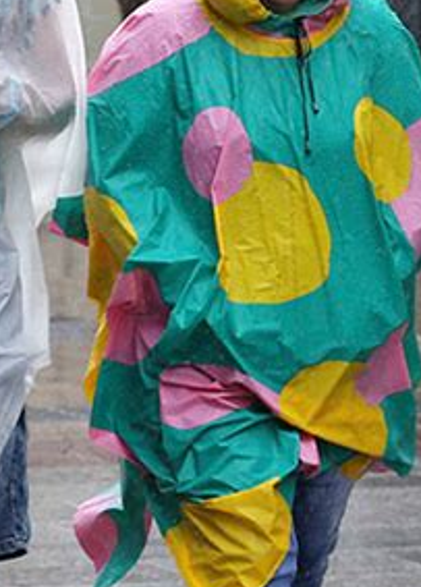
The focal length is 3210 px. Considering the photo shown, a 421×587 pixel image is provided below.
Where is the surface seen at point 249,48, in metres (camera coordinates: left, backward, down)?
(-0.06, -5.25, -0.40)

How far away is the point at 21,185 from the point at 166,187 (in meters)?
0.26

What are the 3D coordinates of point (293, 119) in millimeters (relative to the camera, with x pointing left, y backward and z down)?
(-134, -5197, -282)

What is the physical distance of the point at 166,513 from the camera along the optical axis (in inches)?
209

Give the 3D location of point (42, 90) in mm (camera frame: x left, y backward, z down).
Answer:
(266, -5074, -322)

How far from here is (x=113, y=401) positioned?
5.33 meters

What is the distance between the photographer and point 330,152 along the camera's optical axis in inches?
206

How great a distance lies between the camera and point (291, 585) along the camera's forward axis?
527 cm

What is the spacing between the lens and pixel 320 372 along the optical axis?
523 centimetres

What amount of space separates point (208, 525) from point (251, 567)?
0.10 m

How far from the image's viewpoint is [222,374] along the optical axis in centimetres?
519

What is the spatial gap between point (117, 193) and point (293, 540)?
0.64 meters

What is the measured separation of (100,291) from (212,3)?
1.88 feet

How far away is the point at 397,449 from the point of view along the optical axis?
5.37 m

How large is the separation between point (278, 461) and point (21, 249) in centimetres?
53

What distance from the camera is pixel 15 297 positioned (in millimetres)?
5079

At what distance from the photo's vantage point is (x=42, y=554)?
25.2 feet

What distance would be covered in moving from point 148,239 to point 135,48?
323 mm
